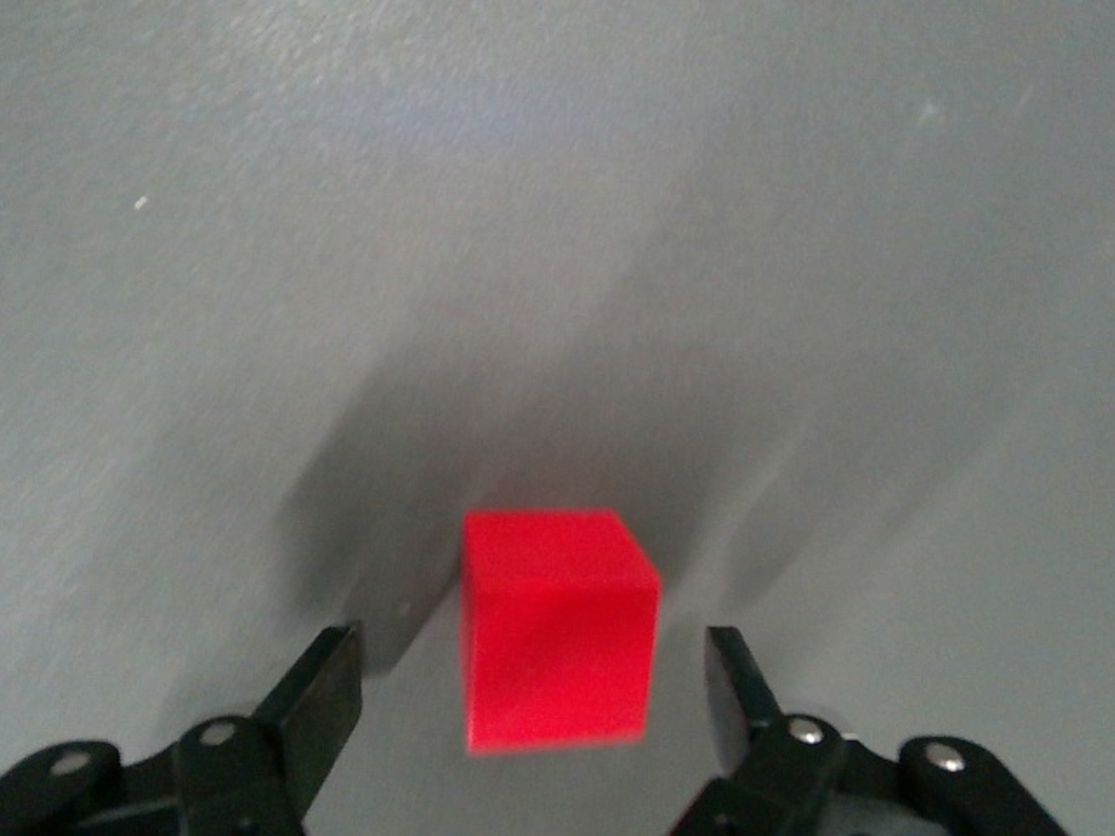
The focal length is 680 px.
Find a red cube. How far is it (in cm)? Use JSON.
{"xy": [558, 627], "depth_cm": 12.1}
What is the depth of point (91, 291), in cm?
12.8
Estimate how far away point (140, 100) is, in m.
0.12
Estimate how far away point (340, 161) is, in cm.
13.1
